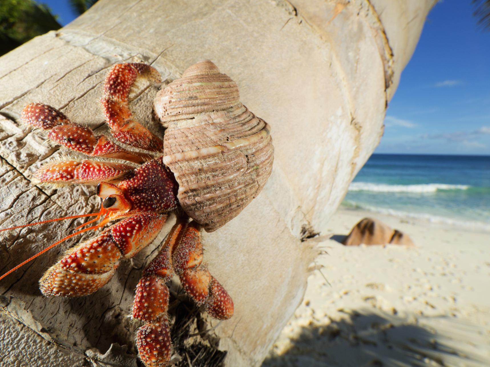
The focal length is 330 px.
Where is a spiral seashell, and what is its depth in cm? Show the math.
Position in the image: (212, 144)
Opposite edges: (193, 65), (231, 218)
Size in pixels = √((231 − 193)² + (218 − 65)²) = 158 px
Real size ≈ 6.3 cm
Depth = focal length × real size ÷ size in pixels = 330 × 6.3 ÷ 158 = 13.2 cm
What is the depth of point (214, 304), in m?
0.136
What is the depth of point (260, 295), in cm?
15.4
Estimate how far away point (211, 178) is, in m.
0.128
